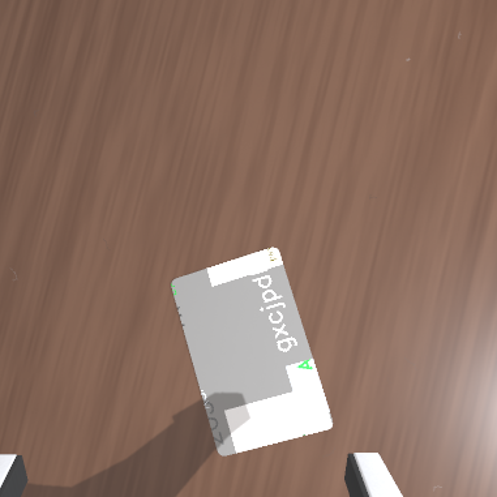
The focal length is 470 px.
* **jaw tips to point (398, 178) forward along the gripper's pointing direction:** 10 centimetres.
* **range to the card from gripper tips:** 8 centimetres.
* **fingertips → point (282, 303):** 9 centimetres.
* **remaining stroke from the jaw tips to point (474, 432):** 4 centimetres.
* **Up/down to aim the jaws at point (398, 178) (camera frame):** Up.
